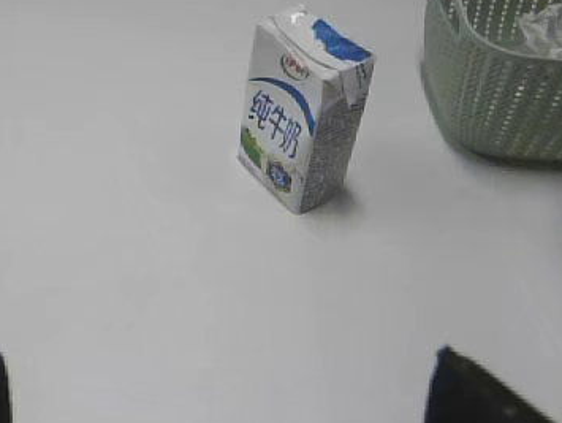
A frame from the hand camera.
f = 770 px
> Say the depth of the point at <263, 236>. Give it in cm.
around 47.2 cm
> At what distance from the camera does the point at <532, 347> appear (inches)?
around 17.3 in
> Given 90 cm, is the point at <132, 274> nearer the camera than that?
yes
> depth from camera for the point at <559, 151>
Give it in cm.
around 52.9 cm
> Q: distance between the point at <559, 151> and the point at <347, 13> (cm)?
around 22.9 cm
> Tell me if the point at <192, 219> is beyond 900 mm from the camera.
no
